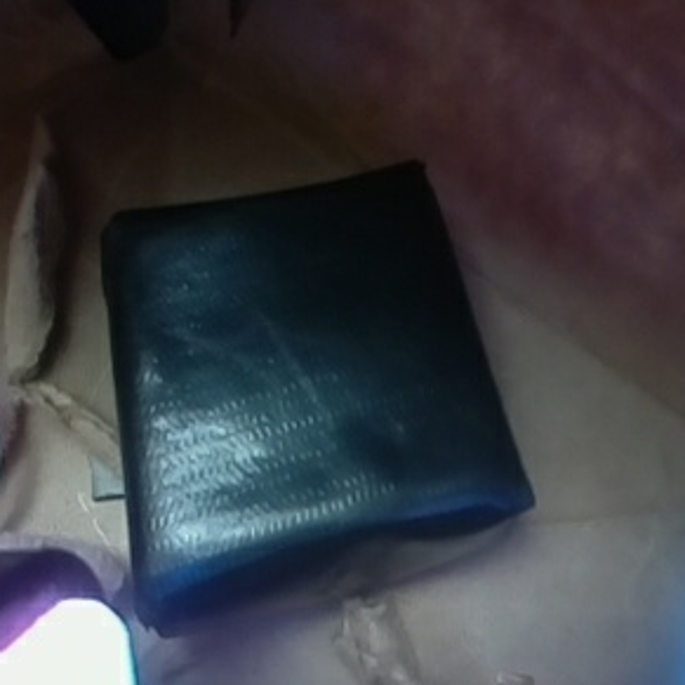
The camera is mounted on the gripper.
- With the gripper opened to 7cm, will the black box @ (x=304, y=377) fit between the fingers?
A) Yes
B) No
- A)
